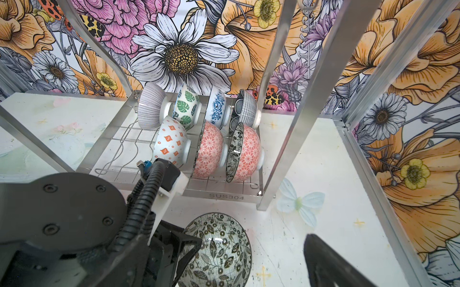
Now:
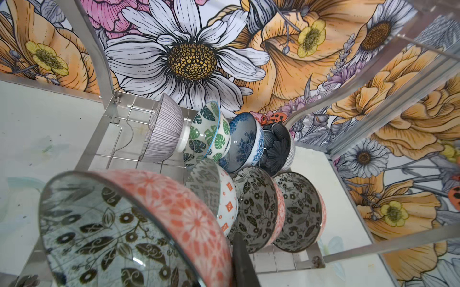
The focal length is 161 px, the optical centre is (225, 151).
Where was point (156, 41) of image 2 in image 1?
[155, 51]
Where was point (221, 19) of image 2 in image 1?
[189, 21]
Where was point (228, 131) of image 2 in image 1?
[191, 99]
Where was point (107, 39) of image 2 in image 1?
[129, 59]
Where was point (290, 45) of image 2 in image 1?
[249, 21]
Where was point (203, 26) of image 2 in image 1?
[179, 30]
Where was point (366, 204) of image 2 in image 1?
[386, 169]
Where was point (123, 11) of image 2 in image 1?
[132, 38]
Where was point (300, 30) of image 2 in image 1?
[253, 5]
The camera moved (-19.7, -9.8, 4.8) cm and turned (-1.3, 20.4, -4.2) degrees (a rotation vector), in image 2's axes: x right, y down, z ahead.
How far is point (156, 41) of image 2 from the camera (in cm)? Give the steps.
In image 1: (155, 51)
Lens distortion: small, but non-square pixels can throw off triangulation
Depth by eye: about 31.7 cm
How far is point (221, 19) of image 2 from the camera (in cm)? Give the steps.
In image 1: (189, 21)
Lens distortion: small, but non-square pixels can throw off triangulation
Depth by eye: about 29.9 cm
